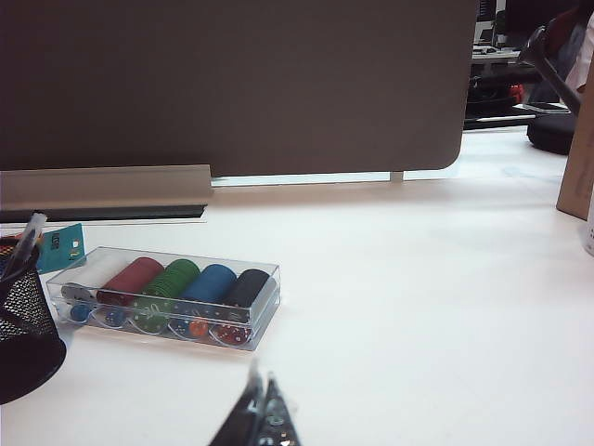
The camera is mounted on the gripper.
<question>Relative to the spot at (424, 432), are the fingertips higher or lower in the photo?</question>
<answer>higher</answer>
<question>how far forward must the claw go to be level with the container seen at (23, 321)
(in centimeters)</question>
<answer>16.7 centimeters</answer>
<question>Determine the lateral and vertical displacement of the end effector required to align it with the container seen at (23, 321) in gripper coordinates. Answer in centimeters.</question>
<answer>20.5 centimeters to the left / 15.0 centimeters down</answer>
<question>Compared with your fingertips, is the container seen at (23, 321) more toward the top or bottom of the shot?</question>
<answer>top</answer>
